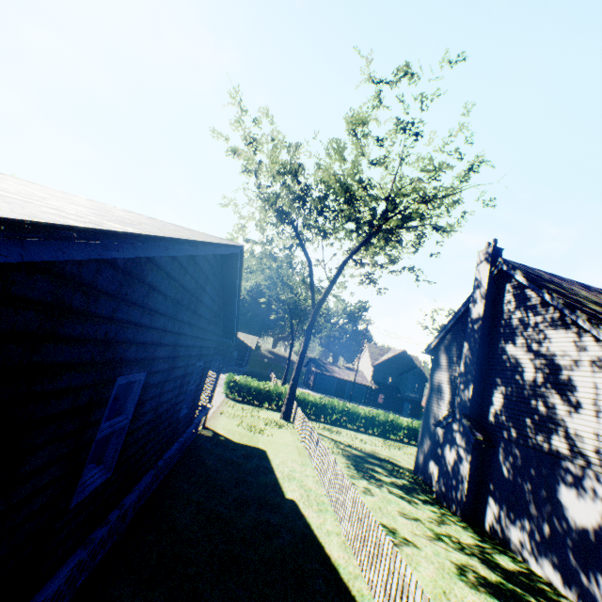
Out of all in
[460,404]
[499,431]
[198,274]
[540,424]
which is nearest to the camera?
[198,274]

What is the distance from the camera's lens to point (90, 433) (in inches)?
143

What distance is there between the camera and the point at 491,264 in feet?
48.0

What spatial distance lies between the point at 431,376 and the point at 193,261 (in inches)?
646

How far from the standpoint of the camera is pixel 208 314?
852cm

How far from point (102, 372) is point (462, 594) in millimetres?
9638

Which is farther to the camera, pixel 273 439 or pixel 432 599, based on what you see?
pixel 273 439

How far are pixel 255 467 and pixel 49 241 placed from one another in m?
12.3

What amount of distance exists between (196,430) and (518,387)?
13.5 metres

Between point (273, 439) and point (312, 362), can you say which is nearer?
point (273, 439)

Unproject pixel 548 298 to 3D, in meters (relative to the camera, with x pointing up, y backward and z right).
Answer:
(0.09, -11.14, 9.17)

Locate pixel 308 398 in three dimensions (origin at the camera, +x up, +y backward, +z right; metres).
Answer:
(-8.53, -26.38, 0.70)

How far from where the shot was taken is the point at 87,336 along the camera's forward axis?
3018 millimetres

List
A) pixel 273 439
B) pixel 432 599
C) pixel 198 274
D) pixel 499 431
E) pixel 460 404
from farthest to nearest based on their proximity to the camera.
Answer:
pixel 273 439
pixel 460 404
pixel 499 431
pixel 432 599
pixel 198 274

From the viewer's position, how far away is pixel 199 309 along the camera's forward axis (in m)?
7.38

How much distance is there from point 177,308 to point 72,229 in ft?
13.9

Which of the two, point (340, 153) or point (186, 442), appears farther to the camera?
point (340, 153)

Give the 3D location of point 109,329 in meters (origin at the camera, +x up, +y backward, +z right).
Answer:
(-0.32, -3.40, -2.16)

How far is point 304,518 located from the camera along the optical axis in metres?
8.88

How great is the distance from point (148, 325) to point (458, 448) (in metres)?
14.1

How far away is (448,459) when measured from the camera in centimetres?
1369

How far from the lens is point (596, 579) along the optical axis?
792cm

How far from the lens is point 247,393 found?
995 inches
